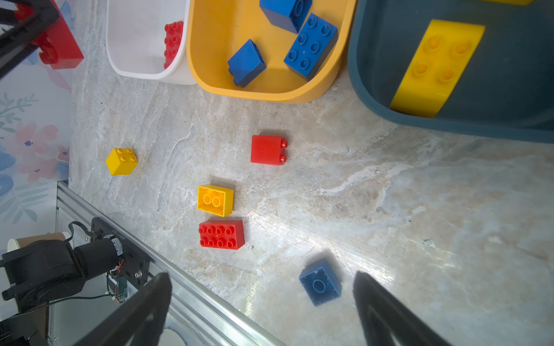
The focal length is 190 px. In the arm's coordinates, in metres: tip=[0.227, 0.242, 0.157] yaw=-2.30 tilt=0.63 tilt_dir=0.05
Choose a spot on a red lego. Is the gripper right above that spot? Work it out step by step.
Red lego: pixel (222, 234)
Going straight down, the gripper lands at: (318, 215)
Gap right in the picture ≈ -0.124 m
Gap up in the picture ≈ -0.034 m
Picture right, in the arm's axes = (cos(yaw), sin(yaw)) = (cos(-2.30), sin(-2.30)) = (-0.666, -0.746)
Picture up, in the arm's axes = (-sin(yaw), cos(yaw)) = (0.746, -0.666)
Move = gap right × picture right + gap up × picture up = -0.124 × (-0.666, -0.746) + (-0.034) × (0.746, -0.666) = (0.057, 0.115) m
New position = tip + move = (0.227, 0.242) + (0.057, 0.115) = (0.284, 0.357) m
Length of the move = √(0.057² + 0.115²) = 0.128 m
Lined up (within 0.02 m)? 0.128 ≥ 0.02, so no
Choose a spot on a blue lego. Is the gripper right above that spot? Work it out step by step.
Blue lego: pixel (316, 40)
Going straight down, the gripper lands at: (318, 215)
Gap right in the picture ≈ 0.002 m
Gap up in the picture ≈ 0.170 m
Picture right, in the arm's axes = (cos(yaw), sin(yaw)) = (cos(-2.30), sin(-2.30)) = (-0.666, -0.746)
Picture up, in the arm's axes = (-sin(yaw), cos(yaw)) = (0.746, -0.666)
Move = gap right × picture right + gap up × picture up = 0.002 × (-0.666, -0.746) + 0.170 × (0.746, -0.666) = (0.125, -0.115) m
New position = tip + move = (0.227, 0.242) + (0.125, -0.115) = (0.352, 0.127) m
Length of the move = √(0.125² + (-0.115)²) = 0.170 m
Lined up (within 0.02 m)? 0.170 ≥ 0.02, so no
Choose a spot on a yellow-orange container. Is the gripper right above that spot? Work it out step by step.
Yellow-orange container: pixel (224, 22)
Going straight down, the gripper lands at: (318, 215)
Gap right in the picture ≈ -0.108 m
Gap up in the picture ≈ 0.217 m
Picture right, in the arm's axes = (cos(yaw), sin(yaw)) = (cos(-2.30), sin(-2.30)) = (-0.666, -0.746)
Picture up, in the arm's axes = (-sin(yaw), cos(yaw)) = (0.746, -0.666)
Move = gap right × picture right + gap up × picture up = -0.108 × (-0.666, -0.746) + 0.217 × (0.746, -0.666) = (0.234, -0.064) m
New position = tip + move = (0.227, 0.242) + (0.234, -0.064) = (0.461, 0.178) m
Length of the move = √(0.234² + (-0.064)²) = 0.243 m
Lined up (within 0.02 m)? 0.243 ≥ 0.02, so no
